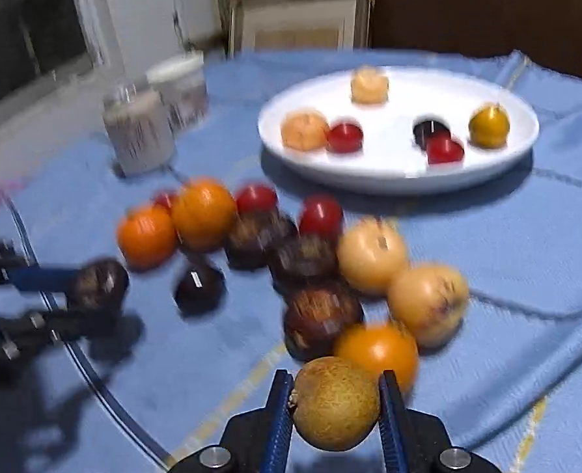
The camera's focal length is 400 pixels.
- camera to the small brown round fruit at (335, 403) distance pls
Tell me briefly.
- The small brown round fruit at (335, 403) sits 0.105 meters from the camera.
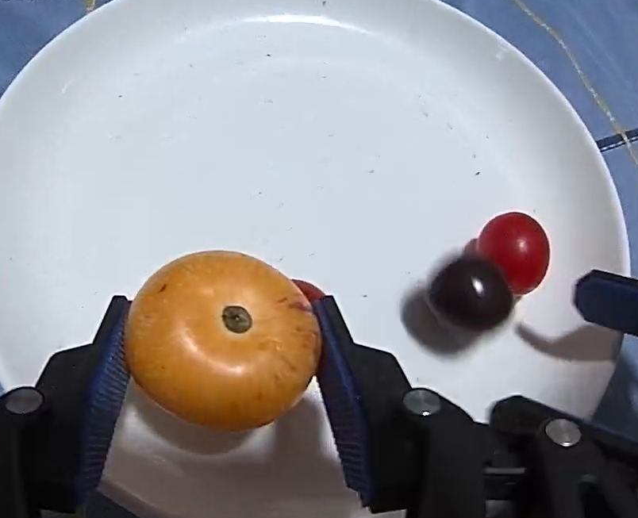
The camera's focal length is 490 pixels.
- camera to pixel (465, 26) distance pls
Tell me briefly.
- Pixel (465, 26) sits 0.222 meters from the camera.
